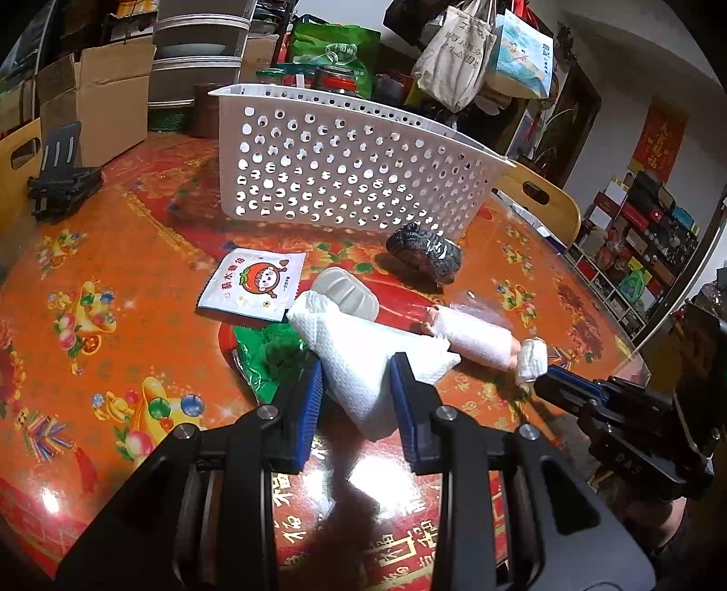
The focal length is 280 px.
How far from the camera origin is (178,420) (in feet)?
0.372

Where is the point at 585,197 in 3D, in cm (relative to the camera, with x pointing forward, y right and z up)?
(221.7, 255.5, 100.7)

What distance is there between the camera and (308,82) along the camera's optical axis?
0.885 metres

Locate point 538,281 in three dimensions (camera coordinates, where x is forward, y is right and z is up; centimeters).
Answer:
(34.1, 26.1, 1.0)

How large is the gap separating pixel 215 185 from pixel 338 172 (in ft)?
0.588

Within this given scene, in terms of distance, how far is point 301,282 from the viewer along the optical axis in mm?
216

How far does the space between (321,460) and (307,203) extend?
0.201 m

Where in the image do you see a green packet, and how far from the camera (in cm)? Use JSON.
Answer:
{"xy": [268, 359], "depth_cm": 14.5}

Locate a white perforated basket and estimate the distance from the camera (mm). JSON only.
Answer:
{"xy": [346, 168], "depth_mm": 218}

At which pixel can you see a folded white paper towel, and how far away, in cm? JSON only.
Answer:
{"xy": [359, 359], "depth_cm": 11.4}

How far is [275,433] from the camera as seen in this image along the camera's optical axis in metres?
0.070

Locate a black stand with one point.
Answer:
[62, 177]

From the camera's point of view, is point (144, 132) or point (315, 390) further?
point (144, 132)

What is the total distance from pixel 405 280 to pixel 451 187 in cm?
10.2

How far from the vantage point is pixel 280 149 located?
193 millimetres

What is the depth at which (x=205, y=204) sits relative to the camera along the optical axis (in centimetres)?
26.1

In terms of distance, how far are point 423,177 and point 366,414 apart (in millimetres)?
206

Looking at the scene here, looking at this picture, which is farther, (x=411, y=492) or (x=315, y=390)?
(x=411, y=492)

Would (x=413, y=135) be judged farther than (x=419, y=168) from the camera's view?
No

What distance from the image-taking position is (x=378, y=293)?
23.0 cm

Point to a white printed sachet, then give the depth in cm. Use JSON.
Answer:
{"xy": [255, 284], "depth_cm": 18.2}

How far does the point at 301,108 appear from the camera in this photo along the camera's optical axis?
0.172 meters
